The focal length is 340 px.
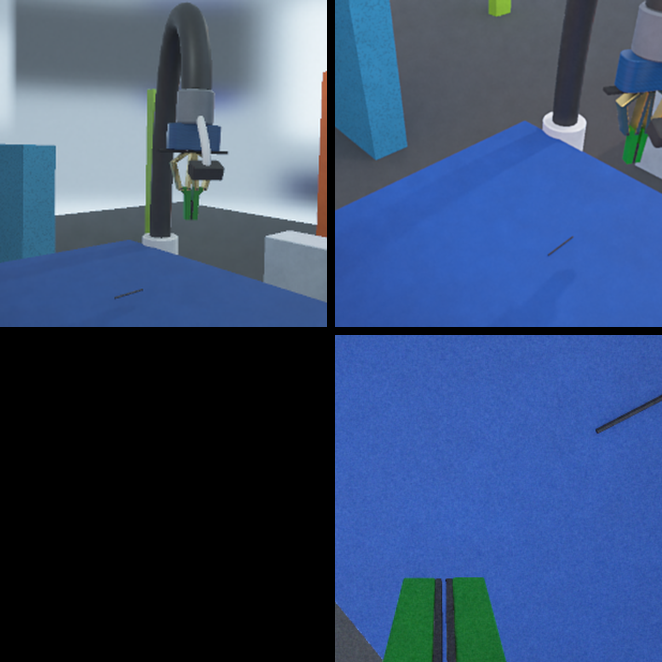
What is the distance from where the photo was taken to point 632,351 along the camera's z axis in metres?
0.197

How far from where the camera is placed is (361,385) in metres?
0.177

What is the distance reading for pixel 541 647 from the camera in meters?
0.272

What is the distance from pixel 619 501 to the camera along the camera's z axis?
9.14 inches

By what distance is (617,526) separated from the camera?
0.239 metres

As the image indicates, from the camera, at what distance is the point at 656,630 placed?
0.922ft

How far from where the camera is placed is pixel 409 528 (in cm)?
21.5

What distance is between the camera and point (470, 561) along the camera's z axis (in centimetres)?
23.2
